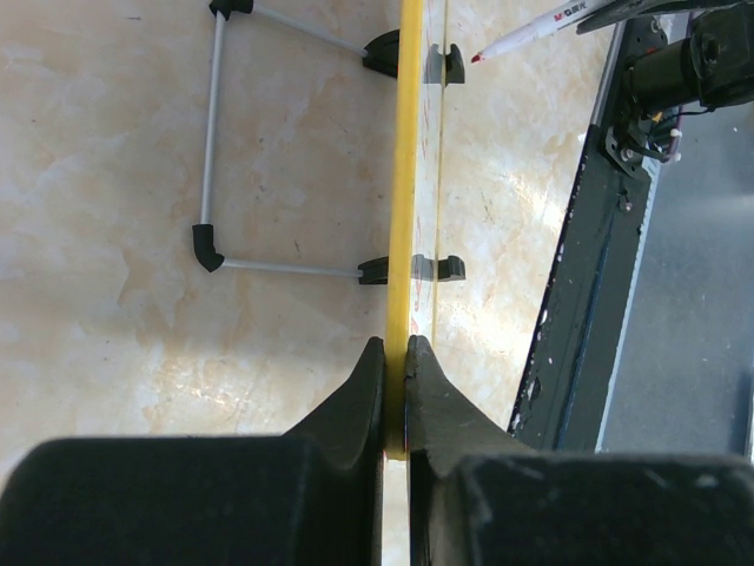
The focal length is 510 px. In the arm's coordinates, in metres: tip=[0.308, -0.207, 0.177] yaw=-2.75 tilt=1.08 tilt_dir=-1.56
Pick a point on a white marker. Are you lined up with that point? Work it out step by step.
White marker: at (534, 32)
Going straight down, the gripper lands at: (231, 339)
Error right in the image: about 0.103 m
Error up in the image: about 0.151 m
Image right, in the arm's axes = (cos(yaw), sin(yaw)) = (cos(-2.75), sin(-2.75)) = (-0.924, -0.382)
Image up, in the arm's axes = (-sin(yaw), cos(yaw)) = (0.382, -0.924)
Move = error right * image right + error up * image up = 0.103 * (-0.924, -0.382) + 0.151 * (0.382, -0.924) = (-0.037, -0.179) m
Target = tip + move = (0.308, -0.207) + (-0.037, -0.179) = (0.271, -0.386) m
Distance to move = sqrt((-0.037)^2 + (-0.179)^2) = 0.183 m
Lined up (within 0.02 m)? 0.183 >= 0.02, so no
